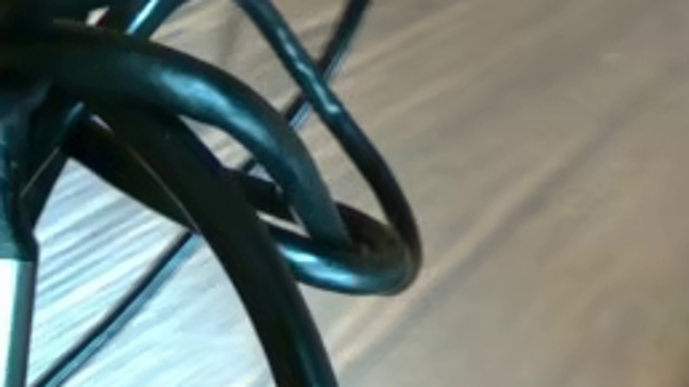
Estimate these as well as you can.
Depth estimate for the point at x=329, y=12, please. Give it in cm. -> Roughly 24.4 cm from the viewpoint.
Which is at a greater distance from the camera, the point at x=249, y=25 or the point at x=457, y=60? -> The farther one is the point at x=457, y=60.
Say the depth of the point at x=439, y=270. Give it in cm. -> Depth: 30.5 cm.
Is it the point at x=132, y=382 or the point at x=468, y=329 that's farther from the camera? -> The point at x=468, y=329 is deeper.
